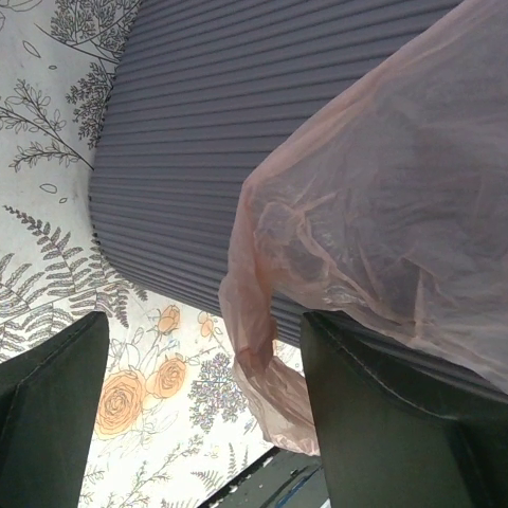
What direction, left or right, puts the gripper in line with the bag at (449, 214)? right
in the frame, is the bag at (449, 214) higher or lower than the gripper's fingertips higher
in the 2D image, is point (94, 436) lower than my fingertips yes
